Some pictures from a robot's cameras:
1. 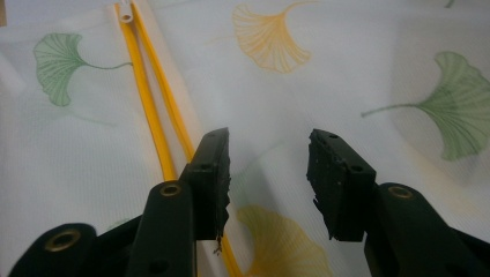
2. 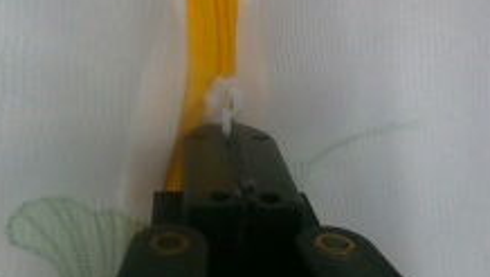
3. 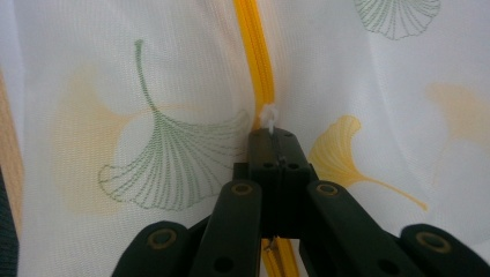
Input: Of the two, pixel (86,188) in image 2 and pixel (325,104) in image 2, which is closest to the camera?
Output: Pixel (86,188) in image 2, I think.
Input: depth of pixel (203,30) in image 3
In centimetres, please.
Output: It's 11.9 centimetres away.
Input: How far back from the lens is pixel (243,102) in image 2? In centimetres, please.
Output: Around 13.3 centimetres.
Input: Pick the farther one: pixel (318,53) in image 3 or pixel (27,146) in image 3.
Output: Pixel (318,53) in image 3 is further.
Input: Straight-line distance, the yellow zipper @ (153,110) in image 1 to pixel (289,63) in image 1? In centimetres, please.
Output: It comes to 9.4 centimetres.
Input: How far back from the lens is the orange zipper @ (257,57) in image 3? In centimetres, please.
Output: It's 11.1 centimetres away.
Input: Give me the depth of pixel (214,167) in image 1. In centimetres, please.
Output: Its depth is about 7.5 centimetres.
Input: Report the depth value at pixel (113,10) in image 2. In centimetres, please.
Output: Around 10.8 centimetres.
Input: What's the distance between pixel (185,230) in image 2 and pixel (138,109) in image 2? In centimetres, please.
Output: ~5.1 centimetres
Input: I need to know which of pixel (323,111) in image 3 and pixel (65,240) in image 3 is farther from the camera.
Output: pixel (323,111) in image 3
